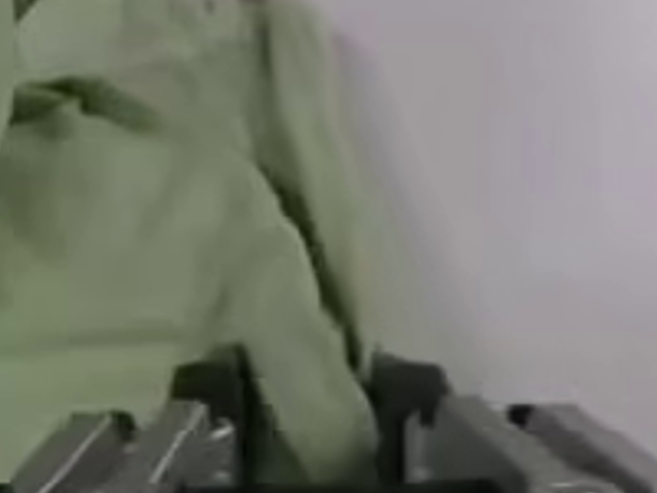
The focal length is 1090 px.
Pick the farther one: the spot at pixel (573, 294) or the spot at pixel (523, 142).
spot at pixel (523, 142)
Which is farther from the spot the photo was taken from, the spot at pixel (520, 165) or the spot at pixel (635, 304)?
spot at pixel (520, 165)
